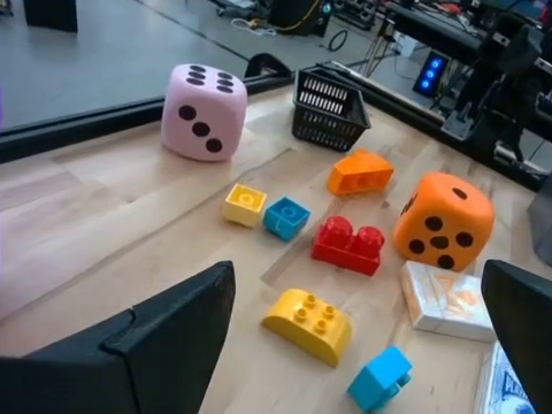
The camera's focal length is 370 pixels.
Q: fingertip offset to the pink die at (204, 114) in gripper frame?
Answer: Left: 136 mm, up: 19 mm, forward: 286 mm
What lateral correction lines the TCP up with the small blue brick at (285, 214)?
Answer: Left: 52 mm
If the hand keeps moving straight where it points, how far until the fingertips are level with the yellow brick at (245, 200)?
Answer: 234 mm
Exercise: find the lateral displacement from the fingertips to the yellow brick at (245, 200).
Answer: Left: 89 mm
Ignoring left-right and up-down, how far ahead of the fingers along the gripper's pointing direction is the small blue brick at (285, 214)?
Answer: 233 mm
How far away along the pointing direction is the black basket at (331, 119) from the gripper fingertips?
Answer: 421 mm
